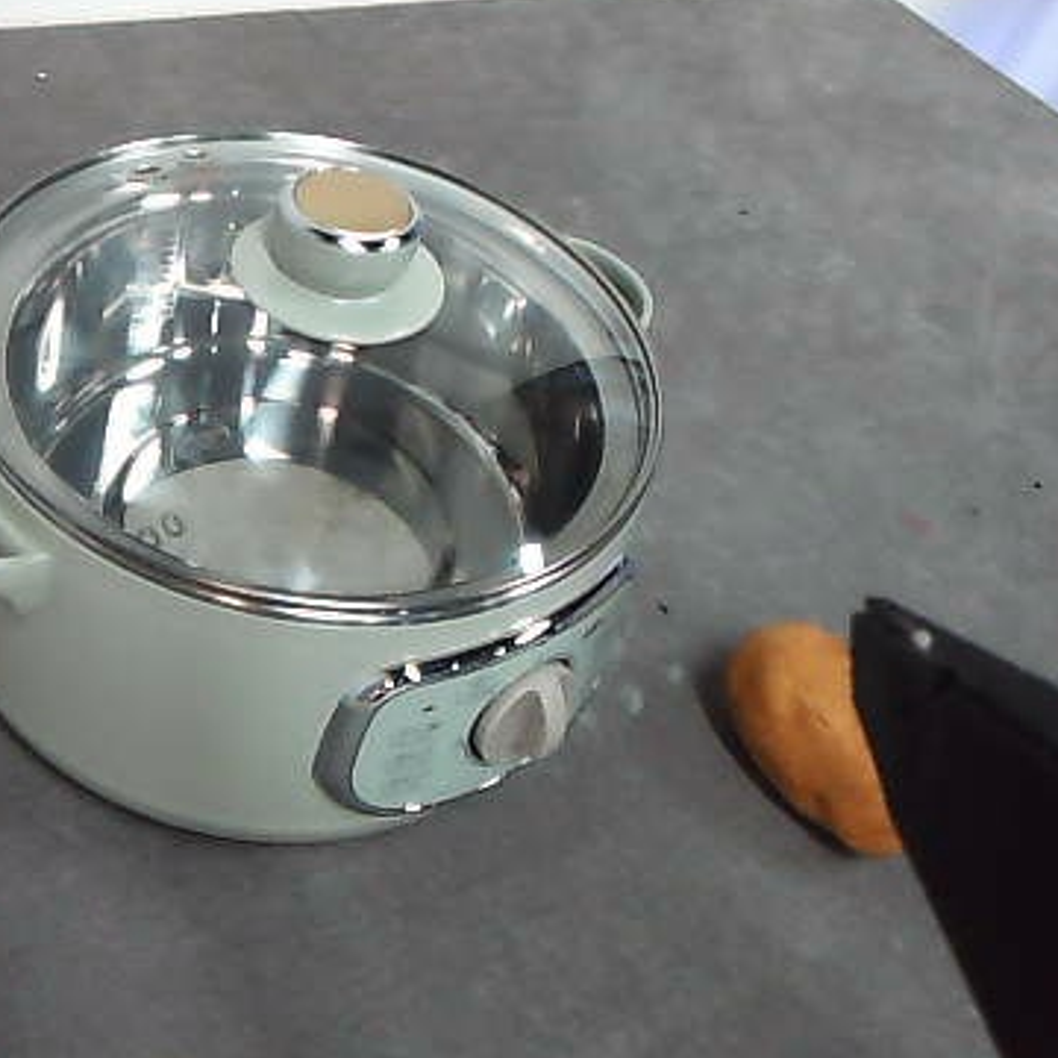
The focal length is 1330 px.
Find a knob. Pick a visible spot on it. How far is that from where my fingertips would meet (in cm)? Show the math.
Where the fingertips would meet: pixel (405, 651), depth ≈ 13.3 cm
Knob: pixel (518, 730), depth ≈ 40.9 cm
Forward = object depth − fingertip depth = 40.9 − 13.3 = 27.6 cm
Right of the fingertips ≈ 3.4 cm
Down from the fingertips ≈ 8.0 cm
Distance = √(forward² + right² + down²) = √(27.6² + 3.4² + 8.0²) = 28.9 cm
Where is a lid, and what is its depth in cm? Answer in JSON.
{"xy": [310, 439], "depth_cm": 56.7}
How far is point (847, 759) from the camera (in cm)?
48.2
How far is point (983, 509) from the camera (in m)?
0.66
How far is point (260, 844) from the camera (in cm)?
46.1
